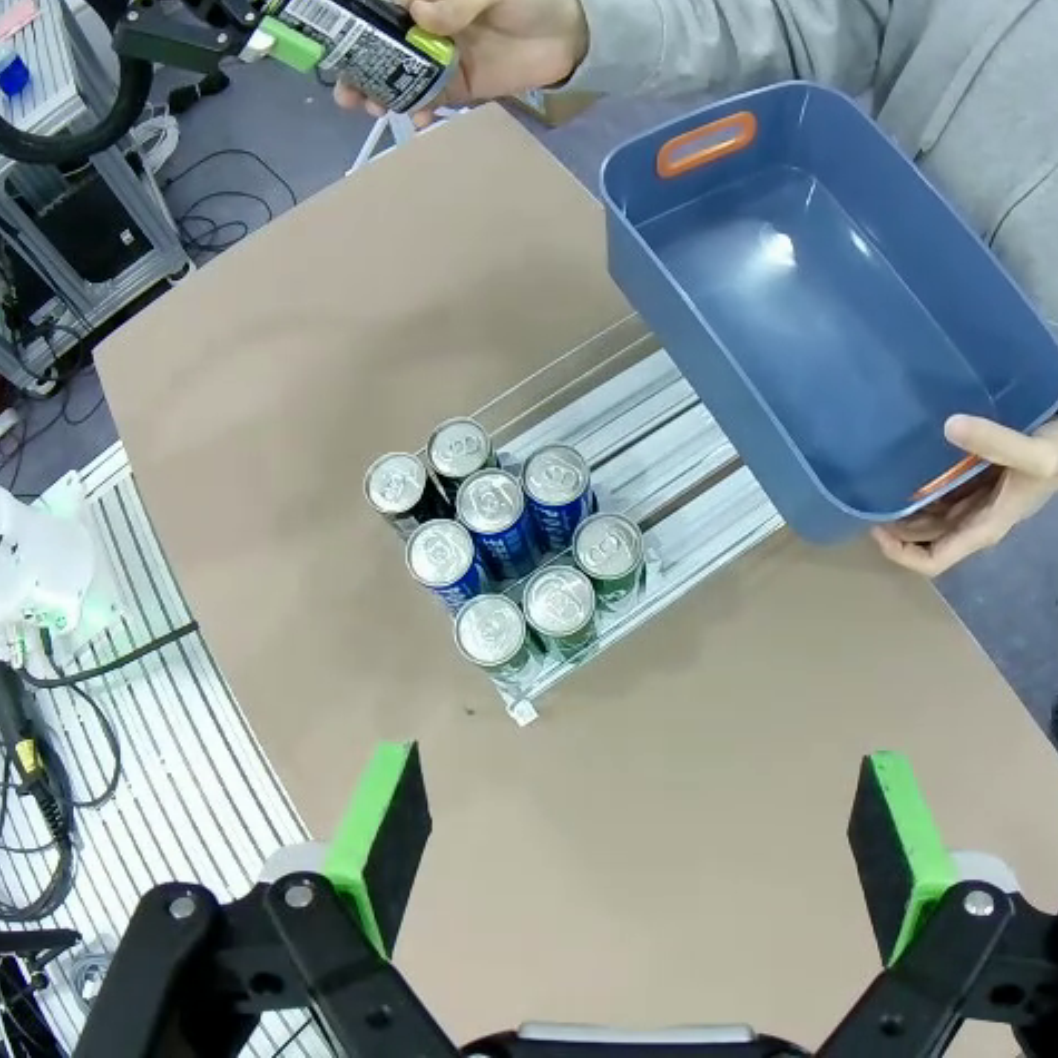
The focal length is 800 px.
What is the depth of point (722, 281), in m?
0.535
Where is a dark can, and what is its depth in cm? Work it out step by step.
Pixel: (555, 473)
Edge pixels: (528, 504), (591, 489)
Size in the image = sqrt((591 - 528)^2 + (504 - 489)^2) = 65 px
Real size: about 4.8 cm
Depth = focal length * real size / size in the image = 800 * 4.8 / 65 = 59.1 cm
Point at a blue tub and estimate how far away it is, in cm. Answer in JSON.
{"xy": [829, 306], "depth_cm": 53.2}
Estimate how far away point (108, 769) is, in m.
0.786
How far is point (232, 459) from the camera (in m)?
0.758
